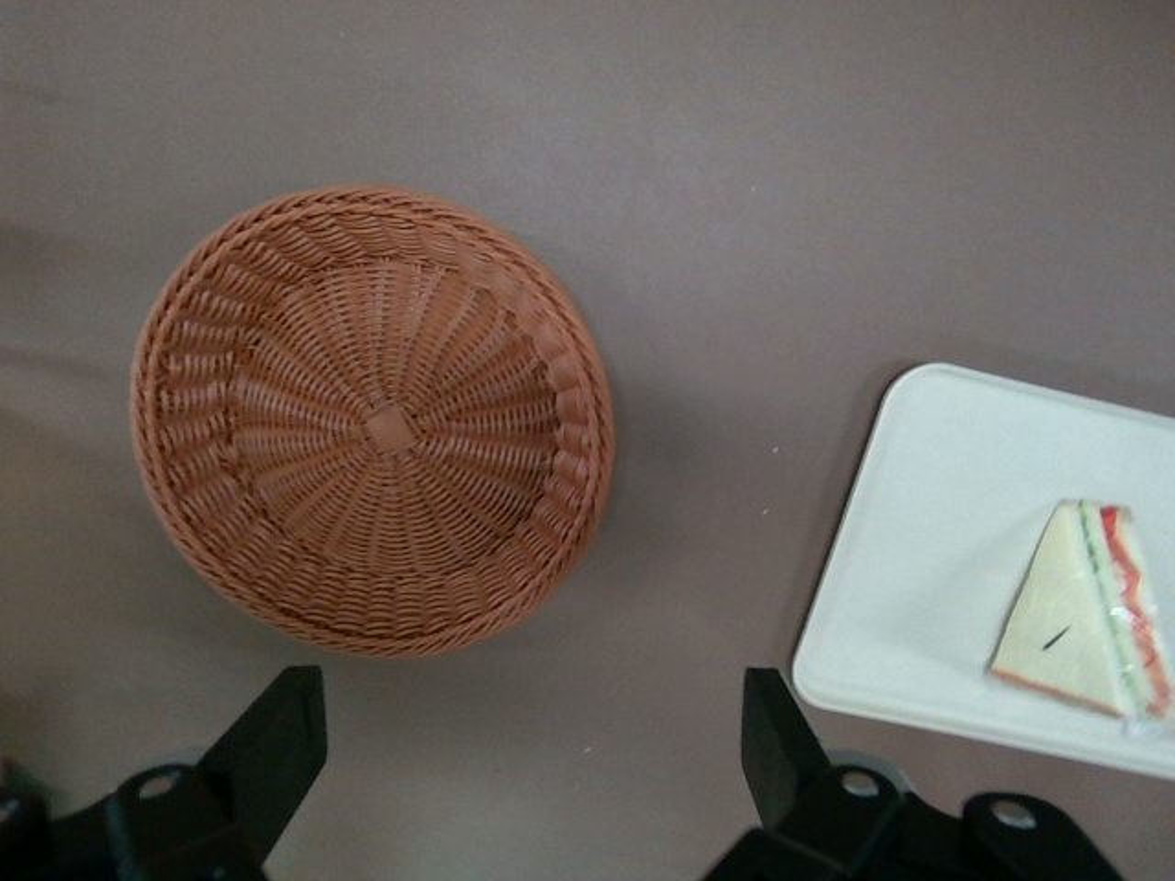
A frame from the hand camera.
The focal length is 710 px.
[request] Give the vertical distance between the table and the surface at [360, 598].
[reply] It's 0.030 m up.
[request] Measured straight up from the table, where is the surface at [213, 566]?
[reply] Its height is 0.058 m.
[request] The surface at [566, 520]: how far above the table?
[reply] It's 0.045 m up.
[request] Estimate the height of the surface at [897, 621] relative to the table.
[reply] It's 0.000 m up.
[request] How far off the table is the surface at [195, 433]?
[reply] Its height is 0.031 m.
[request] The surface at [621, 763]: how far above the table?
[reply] Its height is 0.000 m.
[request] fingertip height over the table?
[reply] The drop is 0.330 m.
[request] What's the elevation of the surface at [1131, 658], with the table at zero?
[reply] Its height is 0.084 m.
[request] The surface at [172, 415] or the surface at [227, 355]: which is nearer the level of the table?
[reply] It's the surface at [227, 355].
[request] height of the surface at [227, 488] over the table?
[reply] Its height is 0.023 m.
